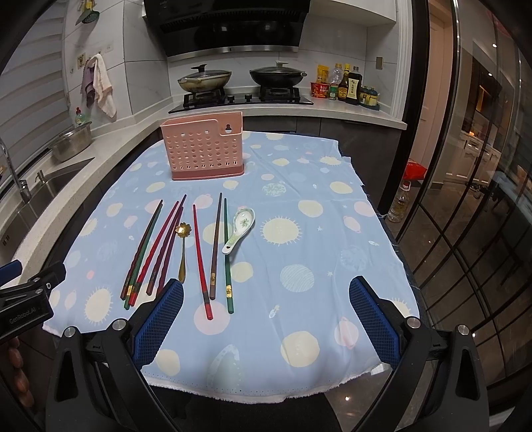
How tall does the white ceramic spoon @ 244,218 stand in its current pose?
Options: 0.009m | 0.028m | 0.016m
0.028m
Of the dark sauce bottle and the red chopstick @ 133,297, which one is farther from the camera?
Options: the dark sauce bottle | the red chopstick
the dark sauce bottle
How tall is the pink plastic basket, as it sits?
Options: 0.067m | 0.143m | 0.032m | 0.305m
0.143m
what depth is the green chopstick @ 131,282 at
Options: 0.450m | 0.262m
0.262m
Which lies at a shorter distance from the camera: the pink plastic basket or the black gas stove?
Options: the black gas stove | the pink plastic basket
the pink plastic basket
